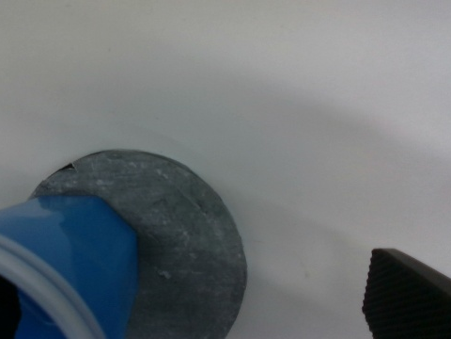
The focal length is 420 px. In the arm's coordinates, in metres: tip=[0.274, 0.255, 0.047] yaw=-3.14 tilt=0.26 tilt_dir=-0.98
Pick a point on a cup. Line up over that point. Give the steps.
Cup: at (54, 254)
Spot straight below the gripper: (209, 242)
Error right in the picture ≈ -0.043 m
Error up in the picture ≈ 0.006 m (as if seen from straight overhead; perspective puts the point's pixel below the landing spot)
Picture right, in the arm's axes = (cos(yaw), sin(yaw)) = (cos(-3.14), sin(-3.14)) = (-1.000, -0.002)
Picture up, in the arm's axes = (-sin(yaw), cos(yaw)) = (0.002, -1.000)
Move = error right × picture right + error up × picture up = -0.043 × (-1.000, -0.002) + 0.006 × (0.002, -1.000) = (0.043, -0.006) m
Goal = tip + move = (0.274, 0.255) + (0.043, -0.006) = (0.317, 0.249) m
Length of the move = √(0.043² + (-0.006)²) = 0.043 m
Lined up already (within 0.02 m)? 0.043 ≥ 0.02, so no
